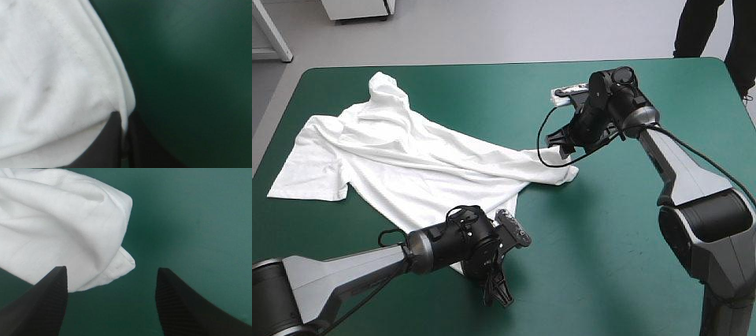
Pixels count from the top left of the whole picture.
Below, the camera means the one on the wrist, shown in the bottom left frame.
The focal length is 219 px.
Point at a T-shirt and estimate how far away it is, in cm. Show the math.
Position in the image: (47, 222)
Opposite edges: (30, 283), (59, 169)
Apparent size = √((59 − 30)² + (283 − 169)²) = 118 px
True size ≈ 9.2 cm
Distance = focal length × true size / apparent size = 219 × 9.2 / 118 = 17.1 cm
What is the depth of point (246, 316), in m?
0.180
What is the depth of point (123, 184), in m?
0.175
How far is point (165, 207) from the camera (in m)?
0.174
